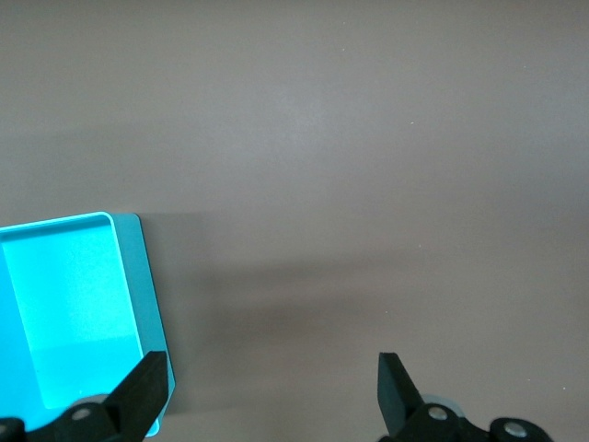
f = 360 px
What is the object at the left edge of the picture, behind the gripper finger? A bright blue plastic tray
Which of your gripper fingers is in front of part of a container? The left finger is in front of the lower part of the blue container.
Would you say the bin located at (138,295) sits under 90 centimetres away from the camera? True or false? True.
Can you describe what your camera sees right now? I see a mostly bare, smooth grey-brown surface with soft shadows and a few tiny specks. An open, empty-looking blue tray is partly in view on the left. My two black gripper fingers reach in from the bottom of the picture.
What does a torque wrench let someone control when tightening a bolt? How much torque is applied
